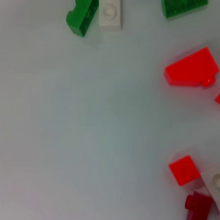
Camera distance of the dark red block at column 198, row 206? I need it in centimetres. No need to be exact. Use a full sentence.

The camera depth at the dark red block at column 198, row 206 is 18cm.

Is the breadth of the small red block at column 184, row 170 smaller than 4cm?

yes

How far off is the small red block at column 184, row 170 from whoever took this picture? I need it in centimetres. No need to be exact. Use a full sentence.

In this image, the depth of the small red block at column 184, row 170 is roughly 19cm.

